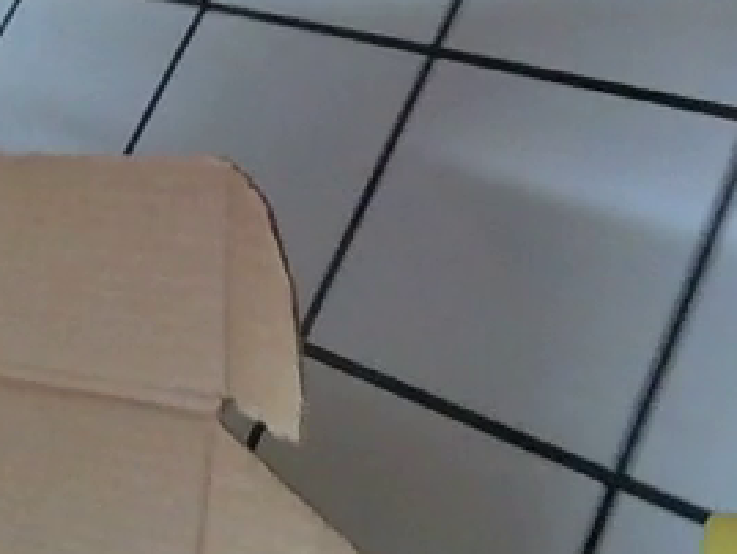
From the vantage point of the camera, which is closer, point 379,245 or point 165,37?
point 379,245

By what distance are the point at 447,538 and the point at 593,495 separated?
0.039m

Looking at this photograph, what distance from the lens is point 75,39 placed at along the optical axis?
41.1 centimetres

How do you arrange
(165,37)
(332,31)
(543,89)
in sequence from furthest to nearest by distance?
(165,37) > (332,31) > (543,89)

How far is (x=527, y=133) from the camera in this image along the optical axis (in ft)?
1.022

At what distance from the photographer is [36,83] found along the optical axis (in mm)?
413

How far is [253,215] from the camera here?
0.678ft

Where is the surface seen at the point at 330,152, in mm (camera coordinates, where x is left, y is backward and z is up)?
(12, -340, 40)

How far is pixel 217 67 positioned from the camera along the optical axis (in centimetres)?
37.4

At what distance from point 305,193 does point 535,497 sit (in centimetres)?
11.9

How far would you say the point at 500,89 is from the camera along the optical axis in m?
0.321

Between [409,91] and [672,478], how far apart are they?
139mm

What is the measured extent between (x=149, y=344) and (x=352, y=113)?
14.5 centimetres

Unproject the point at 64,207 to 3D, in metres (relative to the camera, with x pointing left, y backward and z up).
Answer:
(0.065, -0.227, 0.015)

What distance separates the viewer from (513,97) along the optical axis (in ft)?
1.043

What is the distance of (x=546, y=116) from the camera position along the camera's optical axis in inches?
12.23

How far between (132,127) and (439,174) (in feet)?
0.408

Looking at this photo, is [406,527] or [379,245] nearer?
[406,527]

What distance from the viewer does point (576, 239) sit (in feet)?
0.966

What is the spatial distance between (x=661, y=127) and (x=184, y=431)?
15.7 centimetres

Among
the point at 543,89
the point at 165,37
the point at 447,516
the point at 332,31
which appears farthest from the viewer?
the point at 165,37

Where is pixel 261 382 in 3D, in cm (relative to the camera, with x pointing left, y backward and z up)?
(2.0, -20.6, -1.9)
